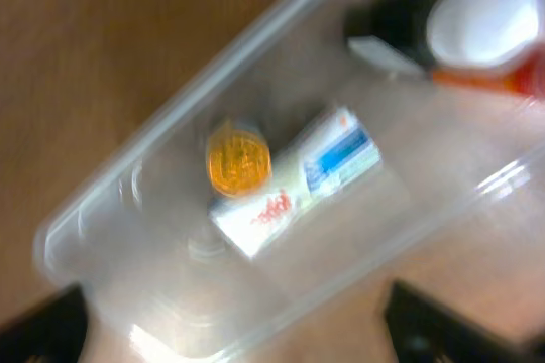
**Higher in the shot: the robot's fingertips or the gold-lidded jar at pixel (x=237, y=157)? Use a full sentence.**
In the shot, the gold-lidded jar at pixel (x=237, y=157) appears higher than the robot's fingertips.

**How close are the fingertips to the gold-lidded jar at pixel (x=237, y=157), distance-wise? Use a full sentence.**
The gap from the gripper tips to the gold-lidded jar at pixel (x=237, y=157) is around 11.8 centimetres.

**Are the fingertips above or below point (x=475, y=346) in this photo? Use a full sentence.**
The fingertips appear above point (x=475, y=346) in the photo.

